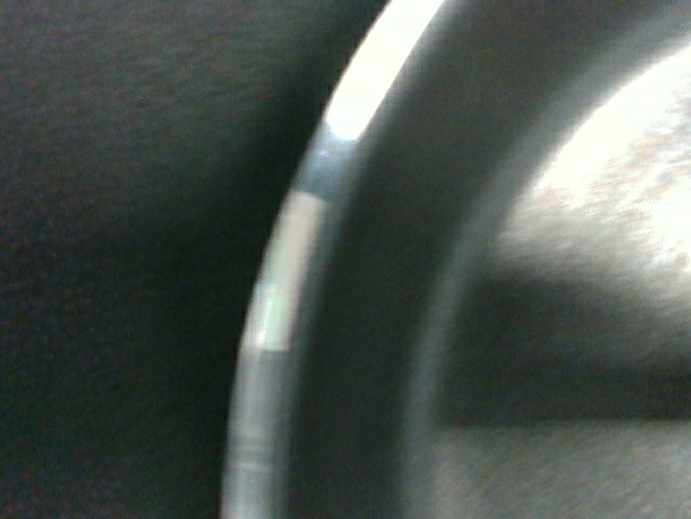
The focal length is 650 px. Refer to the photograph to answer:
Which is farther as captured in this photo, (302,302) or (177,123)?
(177,123)

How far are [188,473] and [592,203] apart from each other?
0.089 metres

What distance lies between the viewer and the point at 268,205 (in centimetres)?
12.2

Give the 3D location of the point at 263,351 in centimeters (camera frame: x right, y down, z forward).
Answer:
(-1.1, 1.2, 8.7)

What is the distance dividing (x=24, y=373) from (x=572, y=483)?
4.05 inches

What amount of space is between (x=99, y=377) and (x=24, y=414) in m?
0.016

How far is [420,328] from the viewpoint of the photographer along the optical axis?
115mm

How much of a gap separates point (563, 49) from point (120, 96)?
0.256 feet

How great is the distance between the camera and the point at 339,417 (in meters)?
0.100

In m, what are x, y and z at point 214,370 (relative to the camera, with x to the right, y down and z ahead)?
(-0.025, 0.021, 0.123)

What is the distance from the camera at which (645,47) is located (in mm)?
115

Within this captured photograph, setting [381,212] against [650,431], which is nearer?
[381,212]

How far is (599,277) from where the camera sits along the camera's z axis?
11.9 cm

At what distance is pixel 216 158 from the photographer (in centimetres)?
12.2

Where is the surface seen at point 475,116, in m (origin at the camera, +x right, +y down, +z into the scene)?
(0.020, -0.023, 0.103)

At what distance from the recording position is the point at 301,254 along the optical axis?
0.087 m

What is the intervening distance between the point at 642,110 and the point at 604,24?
0.018 metres

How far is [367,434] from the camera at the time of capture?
10.7 centimetres

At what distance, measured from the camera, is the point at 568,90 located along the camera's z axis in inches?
4.47

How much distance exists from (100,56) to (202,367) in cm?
6.0
